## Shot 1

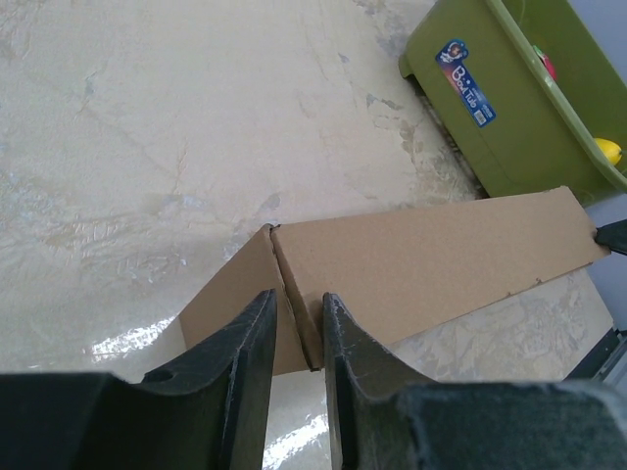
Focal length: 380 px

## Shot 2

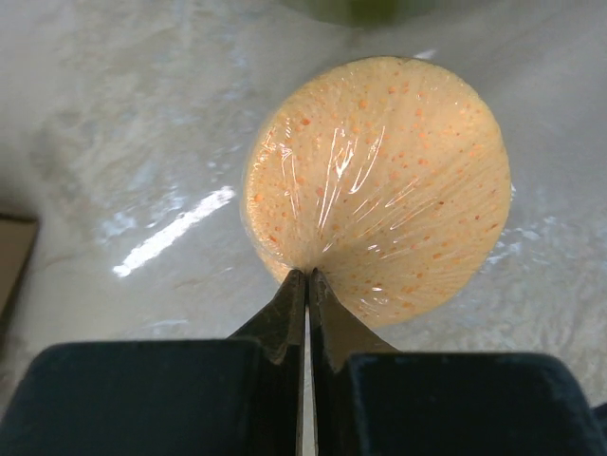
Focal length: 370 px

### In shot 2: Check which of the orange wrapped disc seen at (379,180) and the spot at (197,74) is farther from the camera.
the spot at (197,74)

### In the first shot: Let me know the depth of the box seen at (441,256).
199 mm

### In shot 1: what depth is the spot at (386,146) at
506 mm

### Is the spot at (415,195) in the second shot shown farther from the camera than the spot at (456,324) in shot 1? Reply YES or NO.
NO

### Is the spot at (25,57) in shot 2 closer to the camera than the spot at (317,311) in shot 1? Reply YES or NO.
NO

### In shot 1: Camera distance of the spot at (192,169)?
352 mm

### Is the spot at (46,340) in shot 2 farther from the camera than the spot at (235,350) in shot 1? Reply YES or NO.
YES

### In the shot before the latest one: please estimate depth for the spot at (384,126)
521 mm

